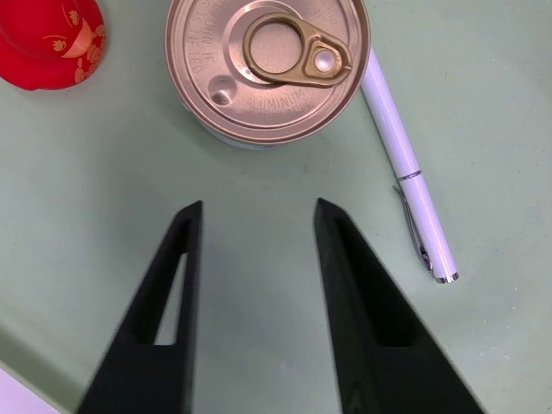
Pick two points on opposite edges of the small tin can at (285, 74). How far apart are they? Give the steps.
True span ~ 6.4 cm
Edges: (170, 74), (364, 74)
Apparent span = 364 - 170 = 194 px
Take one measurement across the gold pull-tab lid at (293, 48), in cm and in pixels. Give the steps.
True span ~ 3.5 cm
Edges: (243, 44), (350, 54)
Apparent span = sqrt((350 - 243)**2 + (54 - 44)**2) = 107 px
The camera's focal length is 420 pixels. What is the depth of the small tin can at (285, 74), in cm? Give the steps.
Distance from the camera = focal length * true span / apparent span = 420 * 6.4 / 194 = 13.9 cm
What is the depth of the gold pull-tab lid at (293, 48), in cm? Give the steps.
Distance from the camera = focal length * true span / apparent span = 420 * 3.5 / 107 = 13.7 cm
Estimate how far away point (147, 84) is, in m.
0.171
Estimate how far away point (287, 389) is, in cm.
18.2
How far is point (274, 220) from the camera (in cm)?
17.6
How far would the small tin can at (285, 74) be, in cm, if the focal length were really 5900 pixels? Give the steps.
Distance from the camera = focal length * true span / apparent span = 5900 * 6.4 / 194 = 194.6 cm
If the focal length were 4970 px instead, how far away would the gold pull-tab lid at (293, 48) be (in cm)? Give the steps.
Distance from the camera = focal length * true span / apparent span = 4970 * 3.5 / 107 = 162.6 cm
